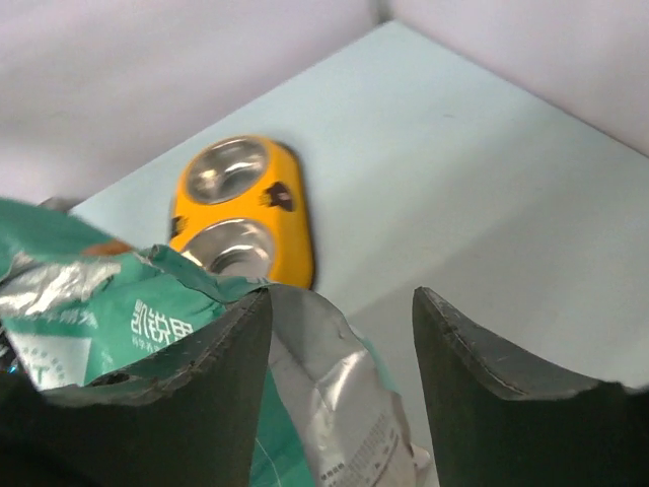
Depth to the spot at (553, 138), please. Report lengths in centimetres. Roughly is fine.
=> 57 centimetres
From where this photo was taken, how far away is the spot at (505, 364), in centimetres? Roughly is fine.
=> 8 centimetres
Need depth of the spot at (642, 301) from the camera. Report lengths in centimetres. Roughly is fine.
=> 42 centimetres
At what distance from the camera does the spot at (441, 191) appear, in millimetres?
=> 573 millimetres
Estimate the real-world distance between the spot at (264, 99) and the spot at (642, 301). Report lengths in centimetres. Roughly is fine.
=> 67 centimetres
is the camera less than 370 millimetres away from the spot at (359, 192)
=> no
